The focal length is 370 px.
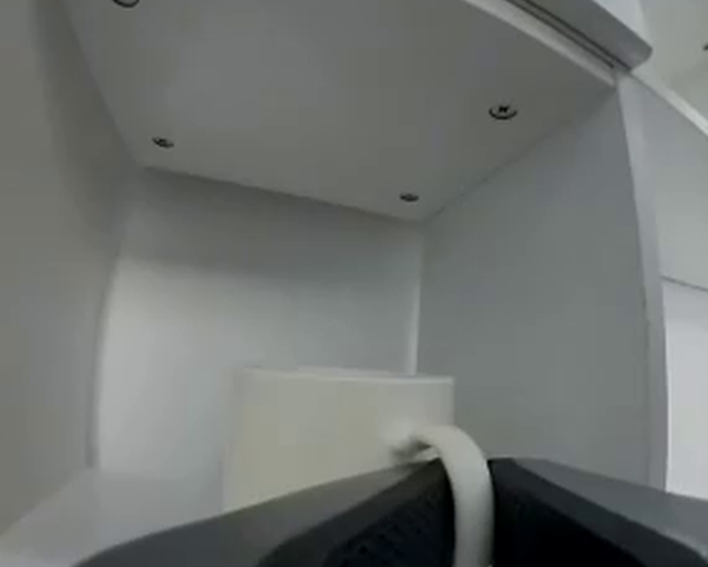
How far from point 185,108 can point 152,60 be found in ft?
0.132

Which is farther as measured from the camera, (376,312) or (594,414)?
(376,312)

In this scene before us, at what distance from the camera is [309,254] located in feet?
1.063

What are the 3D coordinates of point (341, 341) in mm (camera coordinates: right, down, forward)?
(-11, 49, 317)

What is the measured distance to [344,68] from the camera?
0.165 meters

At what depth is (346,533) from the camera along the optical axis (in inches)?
2.60

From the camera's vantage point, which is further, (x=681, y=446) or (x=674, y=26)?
(x=681, y=446)

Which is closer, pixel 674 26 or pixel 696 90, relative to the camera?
pixel 674 26

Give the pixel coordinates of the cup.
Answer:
(329, 433)

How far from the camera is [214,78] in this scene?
0.598 feet

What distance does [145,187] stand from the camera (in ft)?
0.984

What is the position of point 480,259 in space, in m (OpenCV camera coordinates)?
(0.083, -0.016, 0.238)

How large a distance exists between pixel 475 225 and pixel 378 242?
0.109 meters

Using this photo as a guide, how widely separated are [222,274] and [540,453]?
0.260 metres

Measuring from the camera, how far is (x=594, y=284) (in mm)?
140

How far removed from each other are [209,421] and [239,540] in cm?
24.5

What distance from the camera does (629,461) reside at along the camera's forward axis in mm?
110

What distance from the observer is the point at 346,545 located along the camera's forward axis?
0.063 metres
